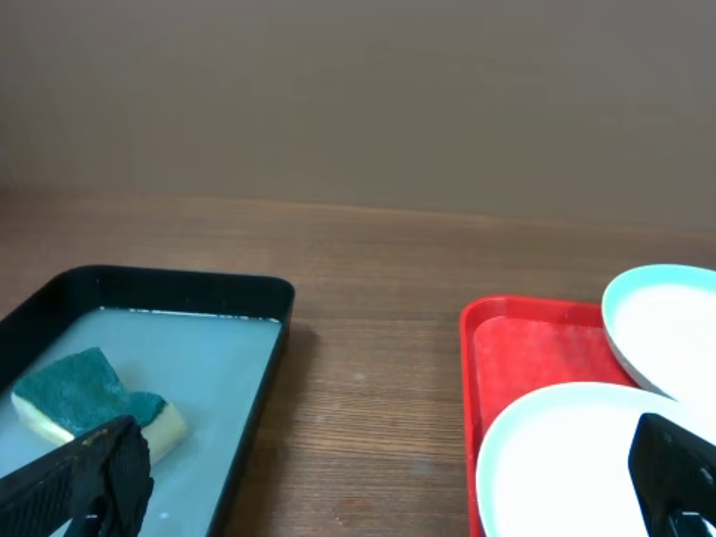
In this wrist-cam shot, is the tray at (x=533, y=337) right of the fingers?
Yes
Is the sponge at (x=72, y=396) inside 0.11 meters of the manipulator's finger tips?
No
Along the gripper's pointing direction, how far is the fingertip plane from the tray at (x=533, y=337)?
Roughly 26 centimeters
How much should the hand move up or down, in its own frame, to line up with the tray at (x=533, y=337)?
15 centimeters down
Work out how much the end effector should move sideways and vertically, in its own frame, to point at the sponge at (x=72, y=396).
18 centimeters to the left, then 12 centimeters down
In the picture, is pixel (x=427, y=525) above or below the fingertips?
Below
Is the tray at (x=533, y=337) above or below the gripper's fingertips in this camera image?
Above
